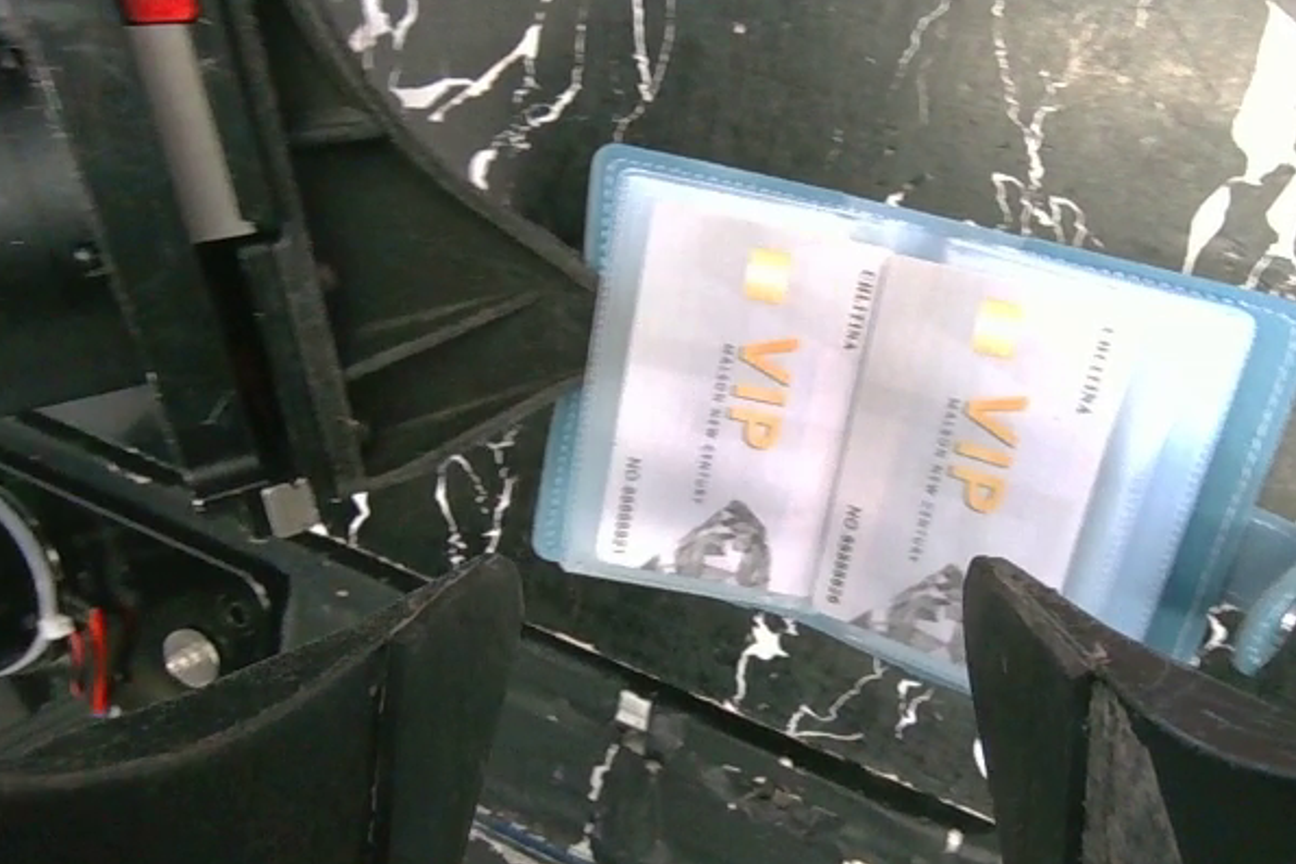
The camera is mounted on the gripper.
Query: Which side should I shove the card holder at (1177, 553) from, right or left, so it slides out of the frame across the more distant side edge? Answer in JSON.
Result: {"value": "right"}
Query: Which side of the image, right or left, is farther from the card holder at (1177, 553)? Answer in JSON.
Result: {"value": "left"}
